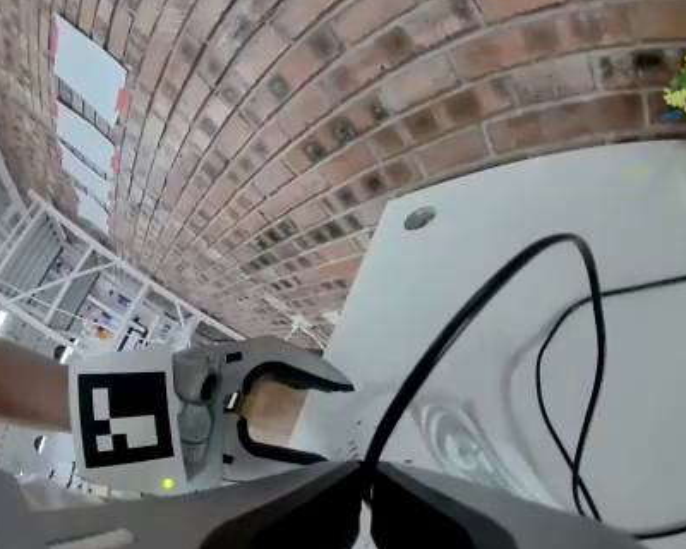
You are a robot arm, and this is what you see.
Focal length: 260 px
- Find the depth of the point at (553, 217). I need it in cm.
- 25.2 cm
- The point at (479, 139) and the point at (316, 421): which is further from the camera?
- The point at (479, 139)
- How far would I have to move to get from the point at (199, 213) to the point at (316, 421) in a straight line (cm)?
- 78.4 cm
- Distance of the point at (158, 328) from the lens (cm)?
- 234.8 cm
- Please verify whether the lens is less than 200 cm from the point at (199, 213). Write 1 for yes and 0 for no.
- 1
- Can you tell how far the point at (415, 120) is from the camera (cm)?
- 39.1 cm
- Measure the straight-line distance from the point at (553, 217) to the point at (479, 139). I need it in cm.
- 18.6 cm
